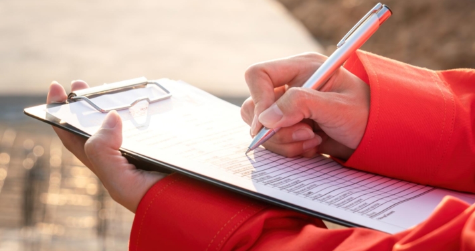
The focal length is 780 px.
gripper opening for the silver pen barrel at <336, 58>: 1.1 cm
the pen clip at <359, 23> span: 4.3 cm
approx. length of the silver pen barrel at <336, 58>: 14.1 cm
